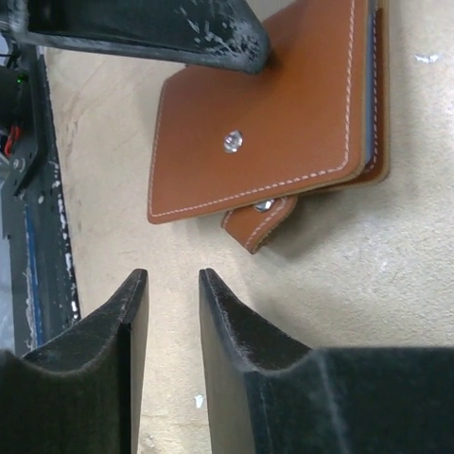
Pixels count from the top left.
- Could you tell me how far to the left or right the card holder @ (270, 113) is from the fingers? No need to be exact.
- 33 millimeters to the right.
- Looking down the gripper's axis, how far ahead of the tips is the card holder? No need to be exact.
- 37 millimeters.
